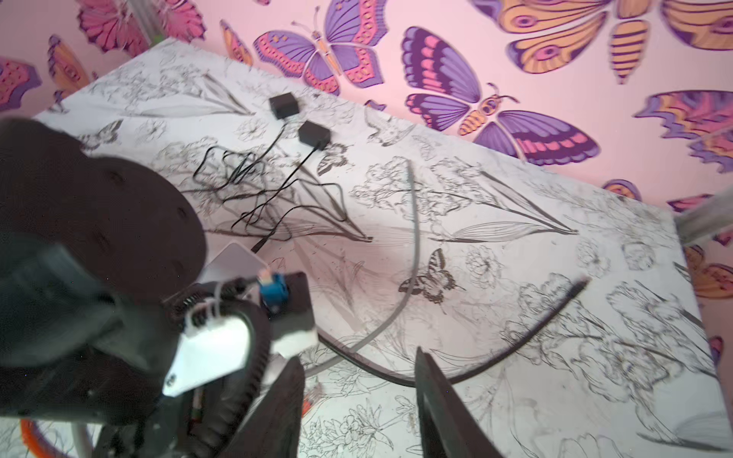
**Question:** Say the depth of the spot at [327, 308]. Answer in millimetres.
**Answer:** 330mm

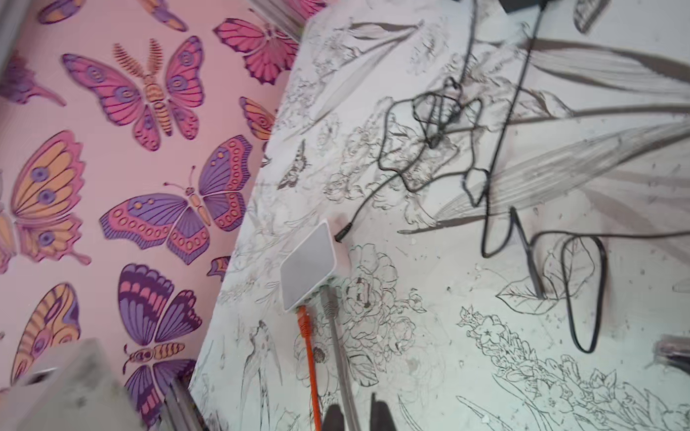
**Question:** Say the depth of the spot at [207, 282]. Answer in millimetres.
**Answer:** 685mm

